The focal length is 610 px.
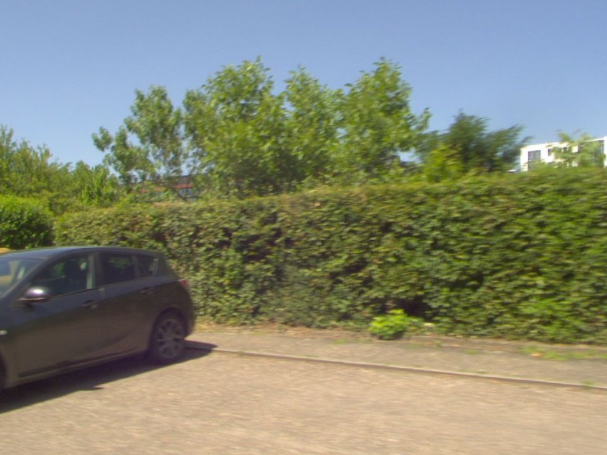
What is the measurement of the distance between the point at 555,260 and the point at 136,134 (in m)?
8.64

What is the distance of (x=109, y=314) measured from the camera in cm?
657

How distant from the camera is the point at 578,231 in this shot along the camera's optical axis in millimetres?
7491

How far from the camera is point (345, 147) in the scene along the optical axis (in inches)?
393

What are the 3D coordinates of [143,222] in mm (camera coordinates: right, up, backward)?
(-3008, 95, -11206)

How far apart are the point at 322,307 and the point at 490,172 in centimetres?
342

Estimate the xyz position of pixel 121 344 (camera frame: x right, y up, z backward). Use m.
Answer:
(-2.04, -1.26, -6.65)

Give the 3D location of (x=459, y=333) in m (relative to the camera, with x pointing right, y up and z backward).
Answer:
(2.04, -1.35, -8.15)

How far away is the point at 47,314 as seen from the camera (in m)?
5.86

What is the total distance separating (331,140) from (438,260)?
328cm

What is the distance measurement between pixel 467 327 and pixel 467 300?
343 mm

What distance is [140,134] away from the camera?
12694 millimetres

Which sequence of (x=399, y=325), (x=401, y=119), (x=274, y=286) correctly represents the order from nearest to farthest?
(x=399, y=325) → (x=274, y=286) → (x=401, y=119)

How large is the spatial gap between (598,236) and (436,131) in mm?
3921

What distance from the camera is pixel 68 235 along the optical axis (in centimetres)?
1221

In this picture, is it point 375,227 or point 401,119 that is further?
point 401,119

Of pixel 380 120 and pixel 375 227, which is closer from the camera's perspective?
pixel 375 227

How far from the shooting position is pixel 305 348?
8.02 meters

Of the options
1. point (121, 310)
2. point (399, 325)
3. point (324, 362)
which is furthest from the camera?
point (399, 325)

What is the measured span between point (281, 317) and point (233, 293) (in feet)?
3.26

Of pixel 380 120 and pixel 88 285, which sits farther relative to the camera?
pixel 380 120

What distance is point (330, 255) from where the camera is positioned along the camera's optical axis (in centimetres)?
947

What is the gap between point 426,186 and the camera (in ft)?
27.8
